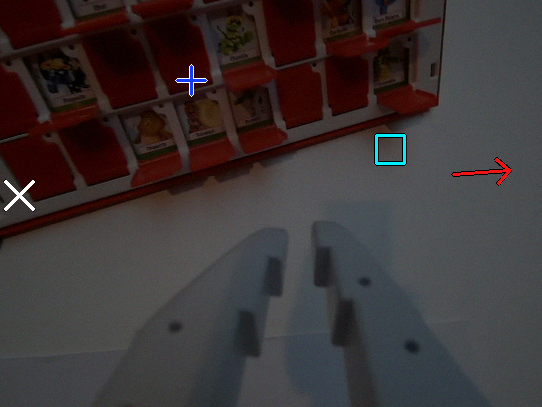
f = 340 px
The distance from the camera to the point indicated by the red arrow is 23.8 centimetres.
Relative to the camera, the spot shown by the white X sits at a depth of 20.1 centimetres.
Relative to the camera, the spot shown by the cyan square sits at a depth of 24.0 centimetres.
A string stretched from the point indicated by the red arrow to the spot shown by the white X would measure 31.4 centimetres.
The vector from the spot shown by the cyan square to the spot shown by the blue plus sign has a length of 14.1 centimetres.
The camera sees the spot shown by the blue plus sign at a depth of 19.2 centimetres.
